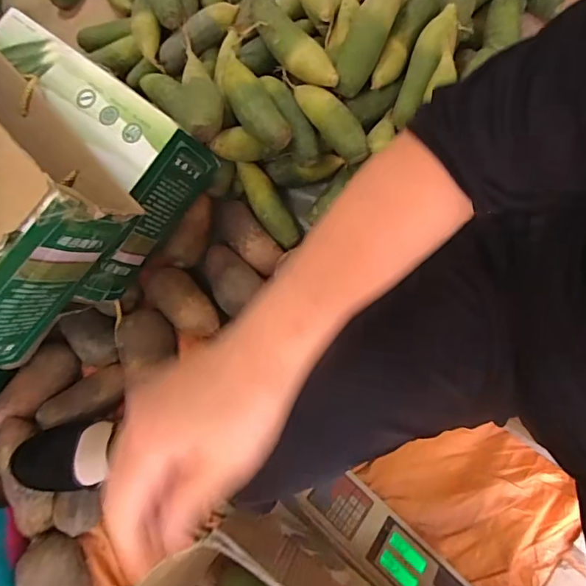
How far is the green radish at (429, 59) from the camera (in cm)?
71.7
